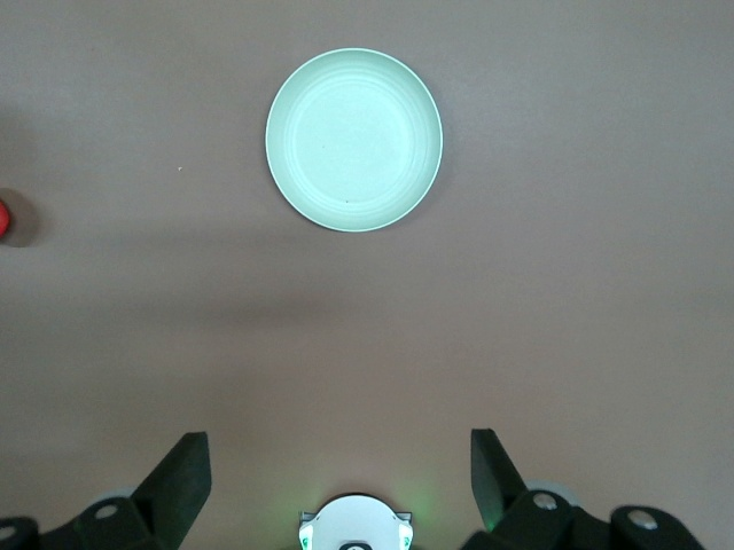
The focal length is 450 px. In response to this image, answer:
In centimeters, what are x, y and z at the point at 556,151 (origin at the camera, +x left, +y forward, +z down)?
(-25.1, 59.2, -16.8)

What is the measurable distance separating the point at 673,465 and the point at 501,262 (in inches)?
17.98

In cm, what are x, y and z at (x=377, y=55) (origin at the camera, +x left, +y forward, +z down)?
(-1.0, 55.3, -27.7)

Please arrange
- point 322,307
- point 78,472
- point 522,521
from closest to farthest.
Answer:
point 522,521 → point 322,307 → point 78,472

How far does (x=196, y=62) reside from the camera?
0.56 m

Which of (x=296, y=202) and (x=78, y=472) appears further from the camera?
(x=78, y=472)

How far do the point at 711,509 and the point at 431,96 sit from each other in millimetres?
807

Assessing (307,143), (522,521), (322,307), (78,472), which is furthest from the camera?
(78,472)

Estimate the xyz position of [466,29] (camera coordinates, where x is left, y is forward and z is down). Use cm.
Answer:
(-12.1, 55.4, -31.2)

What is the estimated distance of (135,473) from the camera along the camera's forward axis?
2.300 ft

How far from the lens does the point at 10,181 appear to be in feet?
1.93

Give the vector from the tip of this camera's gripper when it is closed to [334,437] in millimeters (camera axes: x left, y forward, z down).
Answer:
(45, 525, 190)

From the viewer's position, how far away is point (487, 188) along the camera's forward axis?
1.981 ft

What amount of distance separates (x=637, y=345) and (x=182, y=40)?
2.494 feet

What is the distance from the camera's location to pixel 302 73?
1.823 feet

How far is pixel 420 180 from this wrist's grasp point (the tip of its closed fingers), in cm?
47.3

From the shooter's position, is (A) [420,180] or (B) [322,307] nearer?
(A) [420,180]

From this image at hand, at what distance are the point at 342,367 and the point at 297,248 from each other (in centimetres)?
19.0

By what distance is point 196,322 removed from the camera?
0.64m

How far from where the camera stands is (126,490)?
708 mm

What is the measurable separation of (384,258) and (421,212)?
81 millimetres

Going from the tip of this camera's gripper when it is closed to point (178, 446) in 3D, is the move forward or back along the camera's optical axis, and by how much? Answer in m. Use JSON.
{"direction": "back", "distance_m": 0.028}

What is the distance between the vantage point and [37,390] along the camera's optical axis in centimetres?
66.3

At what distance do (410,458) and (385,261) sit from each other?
0.32 metres

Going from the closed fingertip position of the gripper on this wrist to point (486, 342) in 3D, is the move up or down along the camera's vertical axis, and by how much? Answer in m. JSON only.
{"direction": "down", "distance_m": 0.037}

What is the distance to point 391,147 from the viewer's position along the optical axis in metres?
0.59
